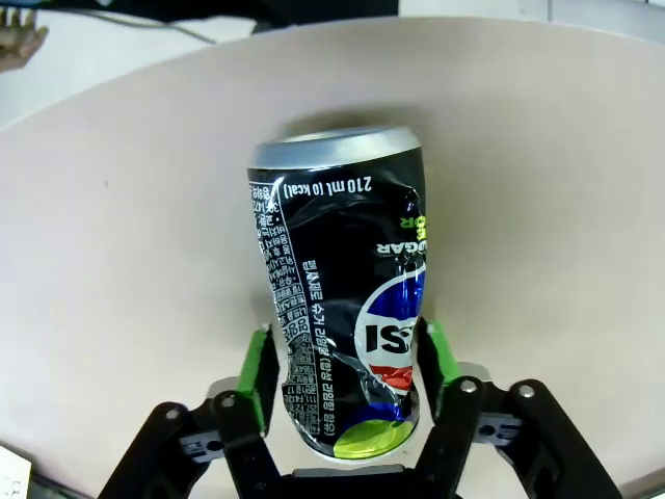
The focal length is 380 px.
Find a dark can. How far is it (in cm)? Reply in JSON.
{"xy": [338, 194], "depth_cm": 9.7}
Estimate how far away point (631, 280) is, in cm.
13.7
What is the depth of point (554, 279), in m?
0.142
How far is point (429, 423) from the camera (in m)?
0.180
